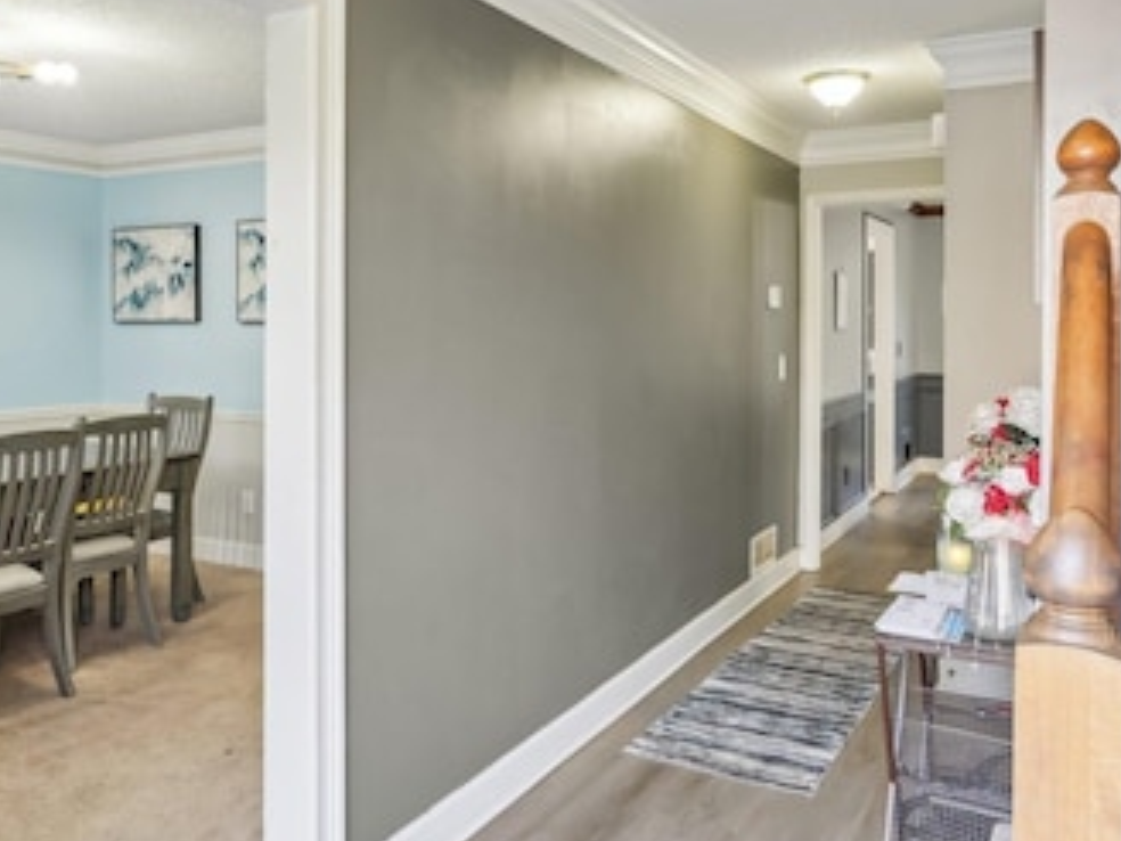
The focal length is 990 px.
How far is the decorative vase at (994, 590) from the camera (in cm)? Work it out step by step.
Opposite edges: (998, 537), (998, 642)
Physical span ≈ 21.1 cm
Span in the image = 642 − 537 = 105 px
Distance = focal length × physical span / span in the image = 990 × 21.1 / 105 = 198.9 cm
